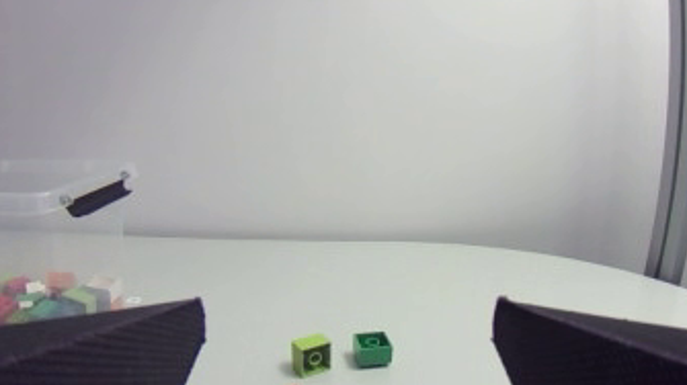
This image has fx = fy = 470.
the point at [199, 308] range from camera (millimetres) = 100
the point at [372, 236] z-depth (millimetres) = 825
the point at [44, 84] camera depth (millimetres) = 727
less depth (the point at [366, 35] vs the point at [35, 220]) = point at [35, 220]
